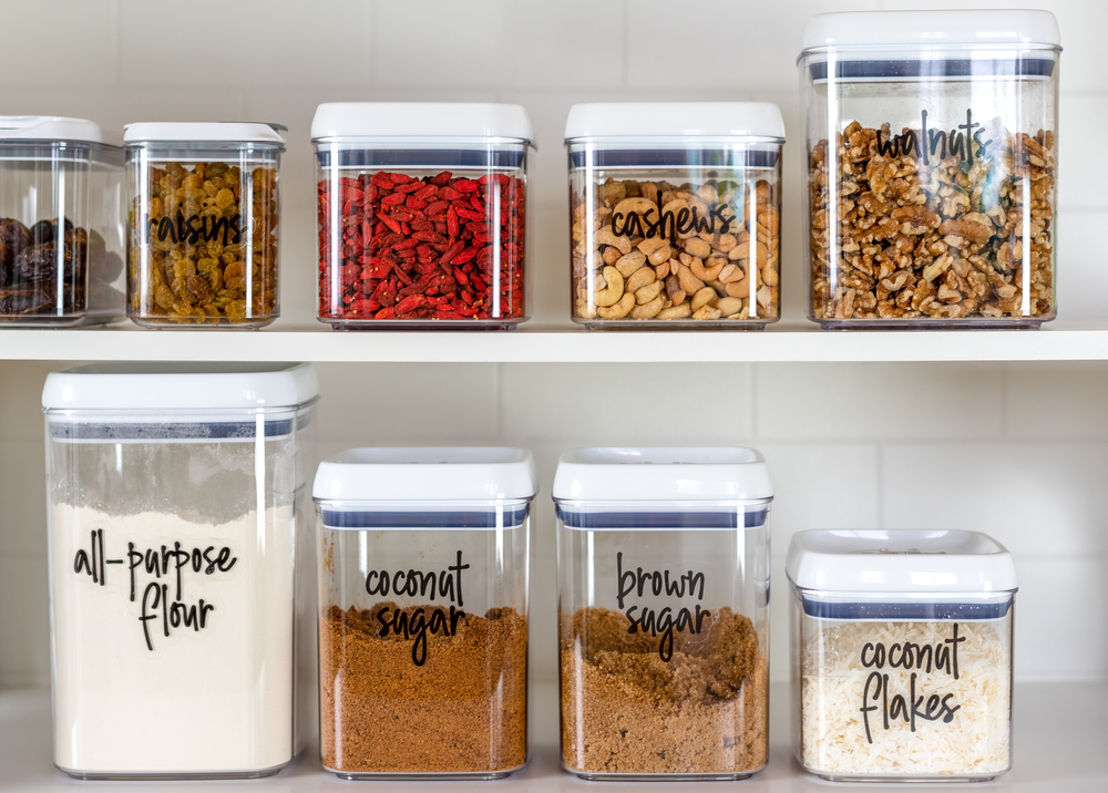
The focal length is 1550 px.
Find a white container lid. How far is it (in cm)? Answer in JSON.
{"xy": [180, 387], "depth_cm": 90.4}
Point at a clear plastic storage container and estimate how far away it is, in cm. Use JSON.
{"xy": [175, 566], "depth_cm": 90.6}
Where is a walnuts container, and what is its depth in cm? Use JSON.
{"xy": [932, 167], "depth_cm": 89.2}
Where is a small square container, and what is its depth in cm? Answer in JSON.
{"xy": [424, 613], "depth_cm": 90.7}
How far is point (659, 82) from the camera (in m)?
1.080
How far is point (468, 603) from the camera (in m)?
0.912
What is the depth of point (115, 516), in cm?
90.5
